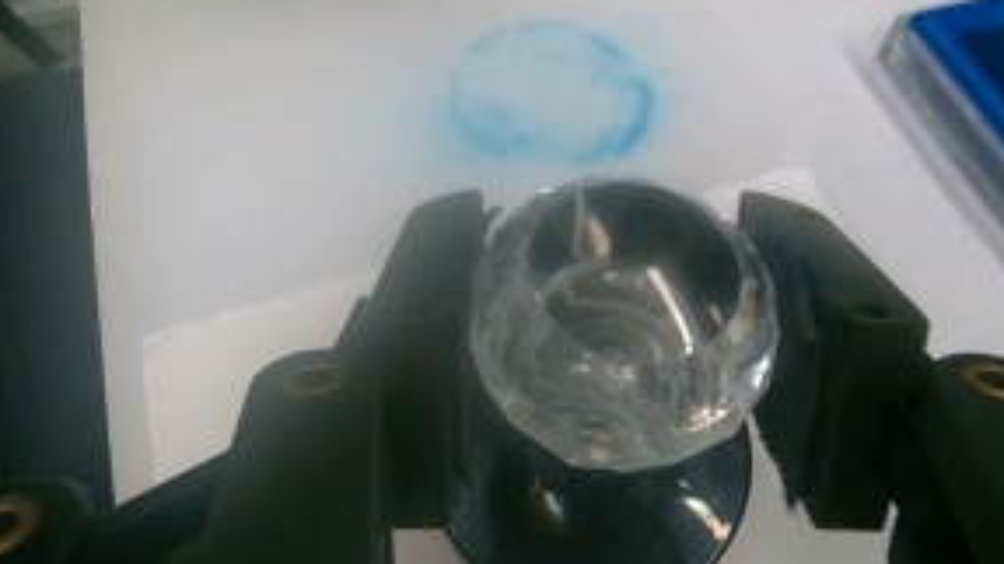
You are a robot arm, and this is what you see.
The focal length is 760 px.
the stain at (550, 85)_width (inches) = 1.9
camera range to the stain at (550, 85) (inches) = 7.3
